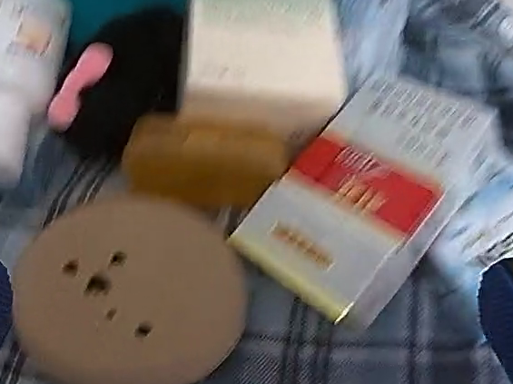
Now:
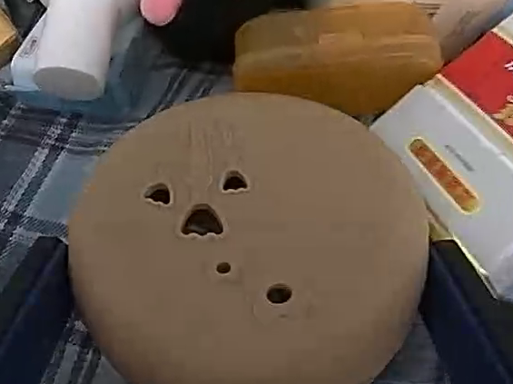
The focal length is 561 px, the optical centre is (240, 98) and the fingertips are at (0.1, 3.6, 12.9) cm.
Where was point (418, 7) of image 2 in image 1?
[260, 121]
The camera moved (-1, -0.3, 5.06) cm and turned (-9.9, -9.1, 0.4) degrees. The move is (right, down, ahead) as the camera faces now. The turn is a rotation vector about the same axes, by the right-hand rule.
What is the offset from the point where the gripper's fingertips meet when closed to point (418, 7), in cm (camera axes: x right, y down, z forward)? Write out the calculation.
Same point in image 1: (260, 121)
Lens distortion: too large to triangulate
Depth ≈ 14.9 cm
Right of the camera ≈ 4.9 cm
Down from the camera ≈ -2.5 cm
Offset = (right, down, depth) - fingertips = (4.9, -2.5, 14.9) - (0.1, 3.6, 12.9) = (4.8, -6.1, 2.0) cm
Between the fingers? no
